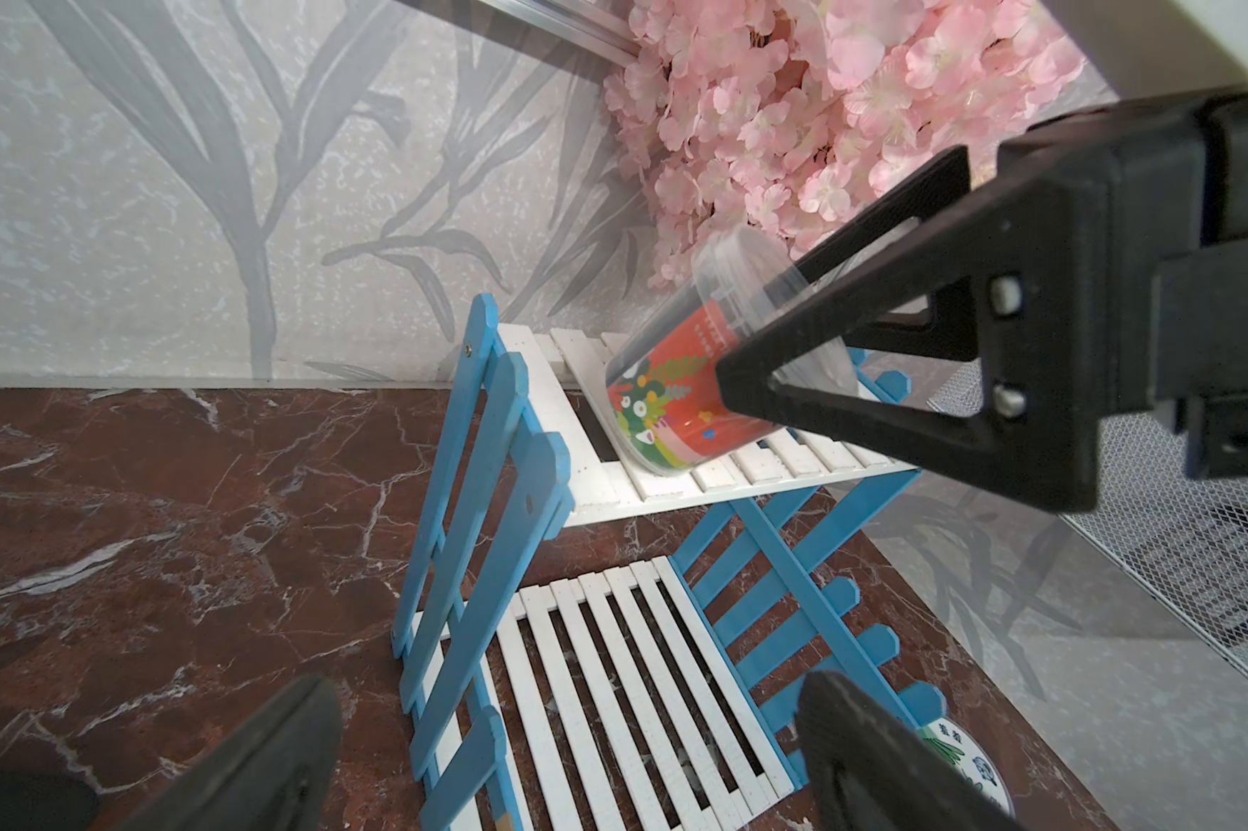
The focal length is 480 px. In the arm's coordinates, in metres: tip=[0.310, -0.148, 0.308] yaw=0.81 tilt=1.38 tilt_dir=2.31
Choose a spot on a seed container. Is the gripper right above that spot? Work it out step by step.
Seed container: pixel (679, 387)
Where the gripper would land: below the picture
Error right in the picture ~ 0.032 m
Error up in the picture ~ 0.088 m
Picture right, in the arm's axes = (cos(yaw), sin(yaw)) = (cos(0.81), sin(0.81)) = (0.689, 0.724)
Picture up, in the arm's axes = (-sin(yaw), cos(yaw)) = (-0.724, 0.689)
Move = error right * picture right + error up * picture up = 0.032 * (0.689, 0.724) + 0.088 * (-0.724, 0.689) = (-0.042, 0.084) m
Target = tip + move = (0.310, -0.148) + (-0.042, 0.084) = (0.268, -0.064) m
Distance to move = sqrt((-0.042)**2 + 0.084**2) = 0.094 m
Lined up (within 0.02 m)? 0.094 >= 0.02, so no
